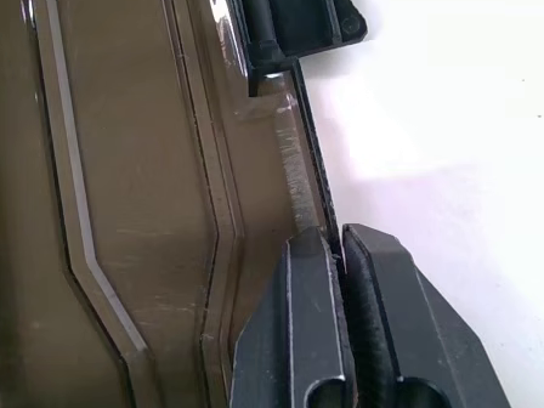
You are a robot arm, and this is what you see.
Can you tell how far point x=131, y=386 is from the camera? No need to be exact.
4 inches
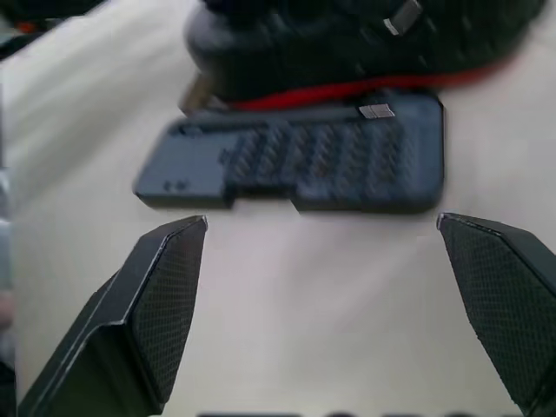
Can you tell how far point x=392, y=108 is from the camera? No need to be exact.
8 inches
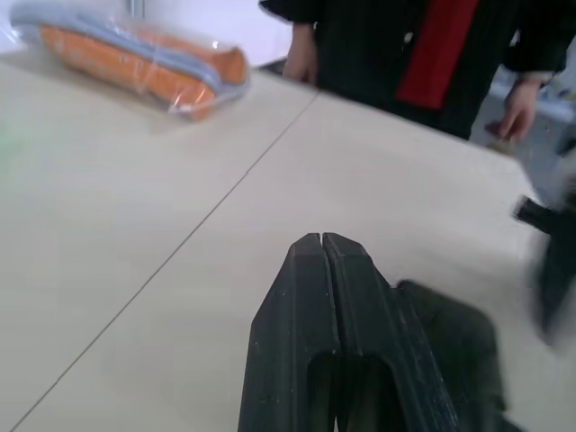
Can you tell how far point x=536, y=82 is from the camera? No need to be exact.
31 inches
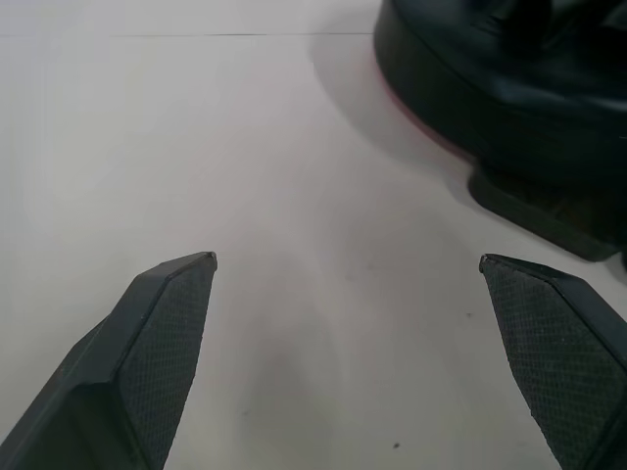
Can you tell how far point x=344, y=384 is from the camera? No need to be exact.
6 inches
